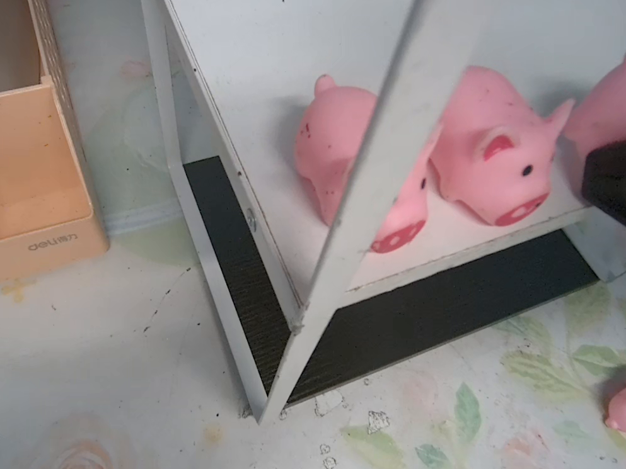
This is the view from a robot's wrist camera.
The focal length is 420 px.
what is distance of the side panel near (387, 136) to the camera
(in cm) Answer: Its depth is about 6.4 centimetres.
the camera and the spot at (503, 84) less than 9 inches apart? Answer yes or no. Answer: Yes
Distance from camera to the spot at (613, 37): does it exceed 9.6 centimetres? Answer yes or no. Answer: Yes
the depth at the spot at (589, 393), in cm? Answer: It's roughly 31.9 centimetres from the lens.
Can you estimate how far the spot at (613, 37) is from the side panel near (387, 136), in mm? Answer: 196 millimetres
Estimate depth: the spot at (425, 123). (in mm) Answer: Approximately 65 millimetres.
